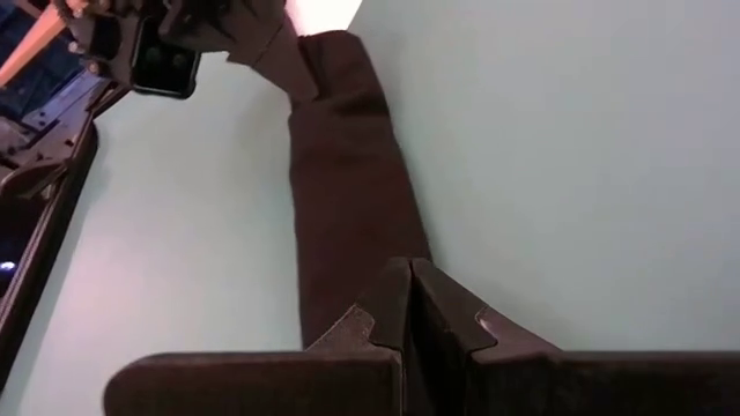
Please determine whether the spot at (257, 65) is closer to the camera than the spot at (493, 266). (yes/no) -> No.
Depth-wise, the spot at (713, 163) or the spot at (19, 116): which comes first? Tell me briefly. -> Should be the spot at (713, 163).
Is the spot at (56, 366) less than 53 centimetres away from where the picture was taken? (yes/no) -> Yes.
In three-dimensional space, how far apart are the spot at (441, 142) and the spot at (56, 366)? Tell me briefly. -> Around 30.2 centimetres.
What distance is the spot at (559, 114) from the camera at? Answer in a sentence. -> The camera is 15.5 centimetres from the spot at (559, 114).
